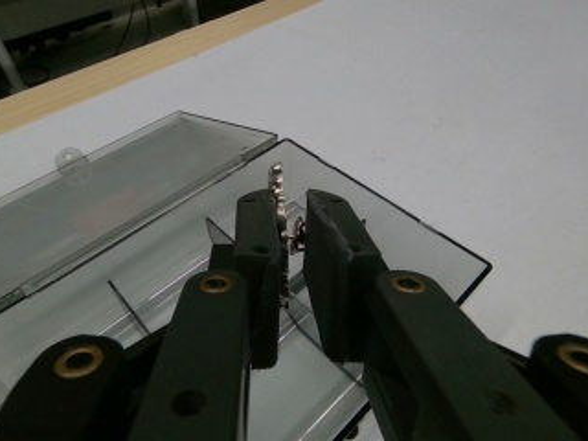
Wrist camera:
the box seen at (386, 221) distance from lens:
20.3 centimeters
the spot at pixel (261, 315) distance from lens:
8.1 centimeters
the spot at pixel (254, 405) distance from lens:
17.3 centimeters
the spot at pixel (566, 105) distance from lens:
32.8 centimeters
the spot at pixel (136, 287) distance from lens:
20.7 centimeters
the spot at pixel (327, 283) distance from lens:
8.8 centimeters
